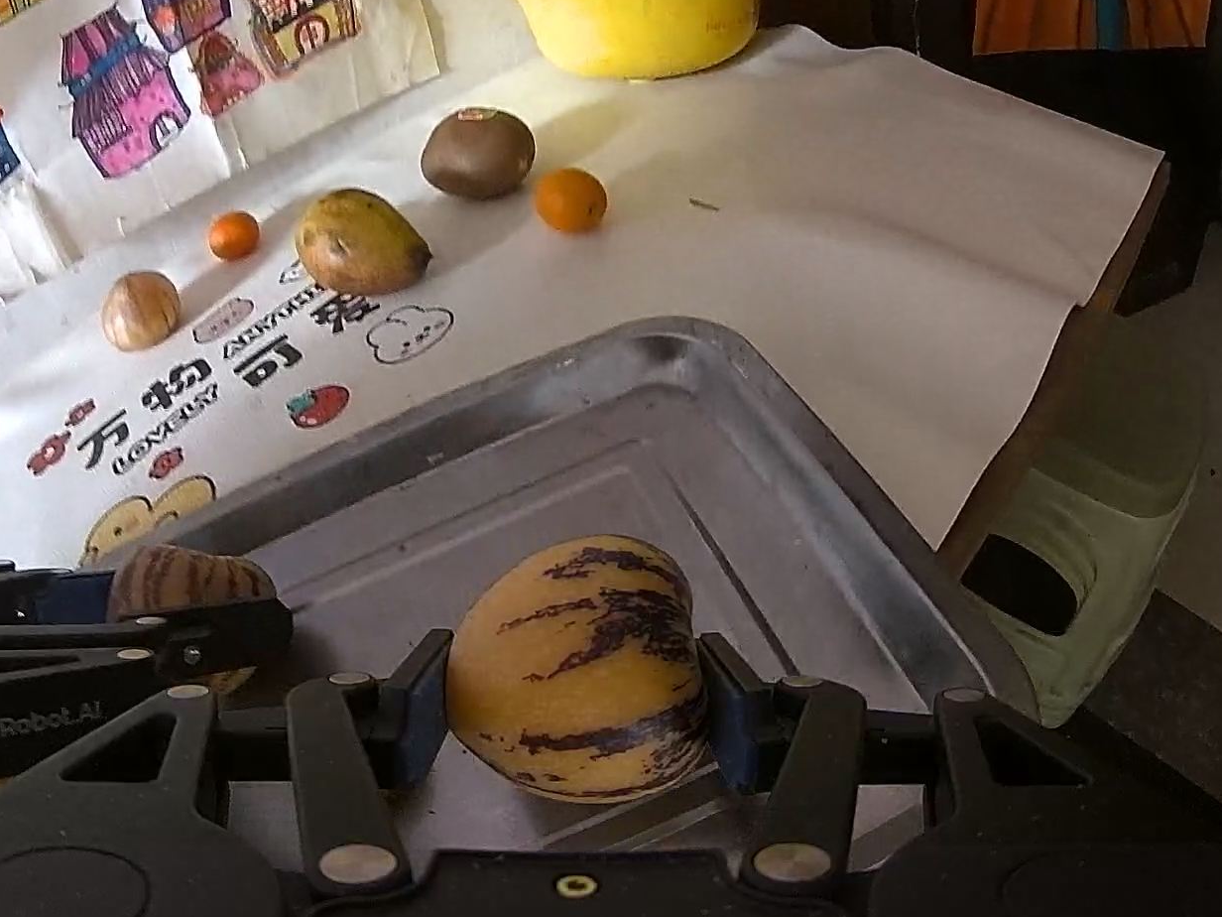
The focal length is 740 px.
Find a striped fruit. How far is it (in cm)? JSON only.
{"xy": [576, 690], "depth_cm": 10.9}
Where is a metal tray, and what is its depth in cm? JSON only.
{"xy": [665, 435], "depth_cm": 24.6}
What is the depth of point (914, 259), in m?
0.29
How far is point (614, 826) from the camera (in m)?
0.16
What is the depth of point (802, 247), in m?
0.31
